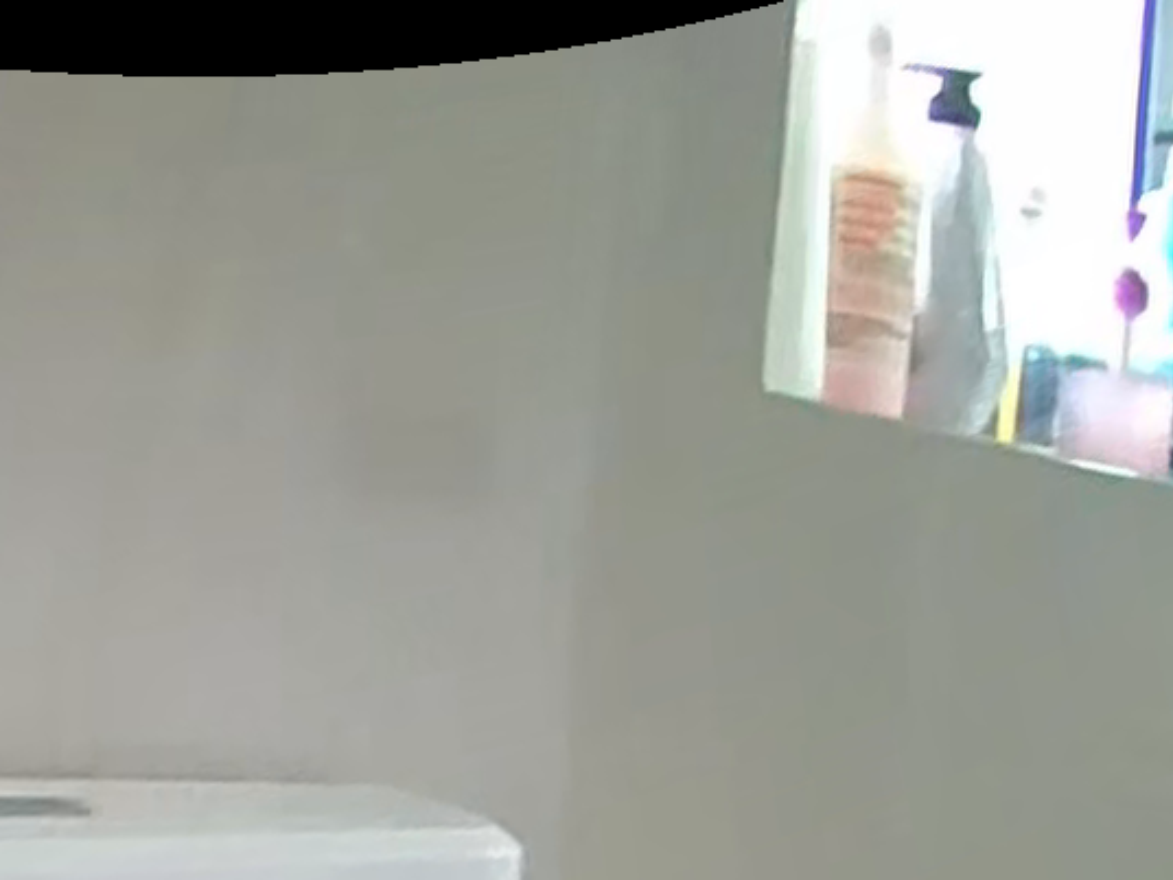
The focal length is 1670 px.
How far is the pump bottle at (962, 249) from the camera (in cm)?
84.2
